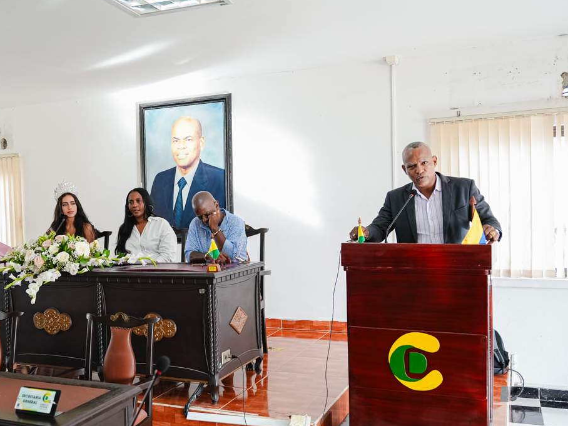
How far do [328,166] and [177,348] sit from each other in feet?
9.09

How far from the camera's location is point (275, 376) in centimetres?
426

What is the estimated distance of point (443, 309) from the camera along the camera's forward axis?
2.71 metres

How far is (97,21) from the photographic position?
4.16m

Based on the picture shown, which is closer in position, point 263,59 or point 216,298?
point 216,298

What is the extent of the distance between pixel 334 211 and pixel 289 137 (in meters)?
0.88

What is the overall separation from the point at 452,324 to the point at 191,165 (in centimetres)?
408

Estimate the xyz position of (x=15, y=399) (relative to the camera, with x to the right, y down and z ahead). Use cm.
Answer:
(-110, 77, 224)

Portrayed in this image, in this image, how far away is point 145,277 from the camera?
372 cm

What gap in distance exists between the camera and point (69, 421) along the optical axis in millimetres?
1966

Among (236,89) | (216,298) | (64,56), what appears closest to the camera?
(216,298)

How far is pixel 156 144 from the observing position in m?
6.36

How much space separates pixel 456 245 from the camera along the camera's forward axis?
265 centimetres

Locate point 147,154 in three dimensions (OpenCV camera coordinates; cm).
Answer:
(-155, -67, 641)

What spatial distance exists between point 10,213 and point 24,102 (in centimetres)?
143

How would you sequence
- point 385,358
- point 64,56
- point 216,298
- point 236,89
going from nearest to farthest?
point 385,358, point 216,298, point 64,56, point 236,89

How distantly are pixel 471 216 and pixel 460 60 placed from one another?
264cm

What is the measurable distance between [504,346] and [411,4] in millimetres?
2899

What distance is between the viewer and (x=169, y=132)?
248 inches

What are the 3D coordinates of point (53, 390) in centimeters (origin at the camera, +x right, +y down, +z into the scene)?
(-90, 70, 215)

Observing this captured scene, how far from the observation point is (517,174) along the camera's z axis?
17.1ft

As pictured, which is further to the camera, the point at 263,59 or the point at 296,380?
the point at 263,59
